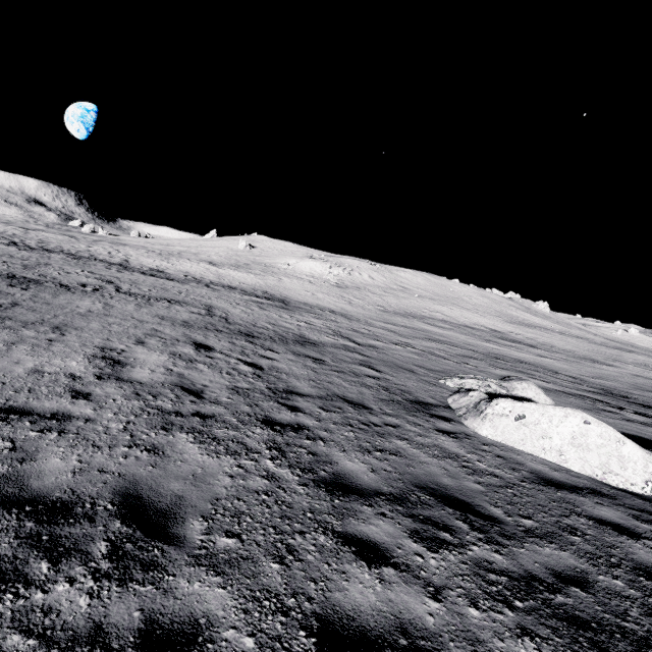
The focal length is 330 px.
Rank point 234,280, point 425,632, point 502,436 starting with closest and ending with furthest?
point 425,632, point 502,436, point 234,280

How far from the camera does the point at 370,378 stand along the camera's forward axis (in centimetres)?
1138

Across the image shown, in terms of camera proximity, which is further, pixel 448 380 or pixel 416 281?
pixel 416 281

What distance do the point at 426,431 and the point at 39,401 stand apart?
7.61 m

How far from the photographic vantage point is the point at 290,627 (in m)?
2.58

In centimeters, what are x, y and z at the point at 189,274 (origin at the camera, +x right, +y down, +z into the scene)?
(-1525, -577, 3656)

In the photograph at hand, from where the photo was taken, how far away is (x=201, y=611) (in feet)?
8.49

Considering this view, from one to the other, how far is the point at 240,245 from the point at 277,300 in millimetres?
49328

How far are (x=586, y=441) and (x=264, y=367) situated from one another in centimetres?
824

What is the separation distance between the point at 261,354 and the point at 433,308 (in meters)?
40.1

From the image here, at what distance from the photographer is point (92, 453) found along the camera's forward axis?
4492 millimetres

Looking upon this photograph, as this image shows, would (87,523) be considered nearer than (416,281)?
Yes

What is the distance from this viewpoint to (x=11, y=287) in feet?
45.6

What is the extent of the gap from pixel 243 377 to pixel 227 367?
86cm

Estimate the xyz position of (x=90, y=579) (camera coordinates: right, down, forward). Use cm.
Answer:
(-196, 211, 271)

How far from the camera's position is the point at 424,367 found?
15.0 m

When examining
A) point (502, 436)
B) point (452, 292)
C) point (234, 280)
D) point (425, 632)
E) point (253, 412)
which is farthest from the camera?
point (452, 292)

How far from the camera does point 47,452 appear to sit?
4.34m

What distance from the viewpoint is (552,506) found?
514 cm

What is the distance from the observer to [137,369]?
26.4 feet

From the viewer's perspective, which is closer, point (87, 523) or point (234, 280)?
point (87, 523)

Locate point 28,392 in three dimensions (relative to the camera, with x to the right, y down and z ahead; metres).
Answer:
(-5.38, 1.21, 5.89)

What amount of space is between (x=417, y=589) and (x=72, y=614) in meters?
2.88
